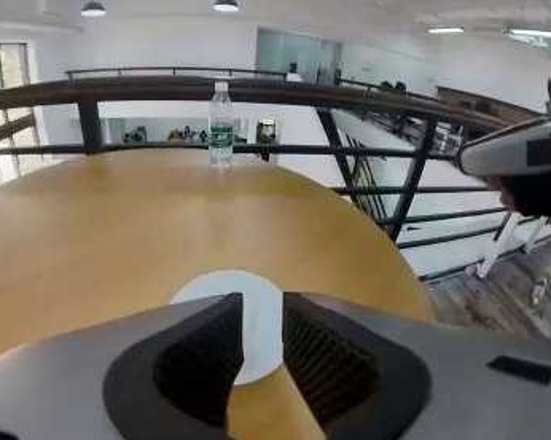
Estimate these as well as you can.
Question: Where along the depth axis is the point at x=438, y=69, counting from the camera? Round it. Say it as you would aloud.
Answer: Five hundred seventy-two centimetres

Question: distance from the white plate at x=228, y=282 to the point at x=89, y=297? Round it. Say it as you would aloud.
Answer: Nineteen centimetres

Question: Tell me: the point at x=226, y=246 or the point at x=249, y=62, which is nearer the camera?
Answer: The point at x=226, y=246

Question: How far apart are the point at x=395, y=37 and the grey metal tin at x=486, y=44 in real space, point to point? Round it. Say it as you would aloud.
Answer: No grey metal tin in this image

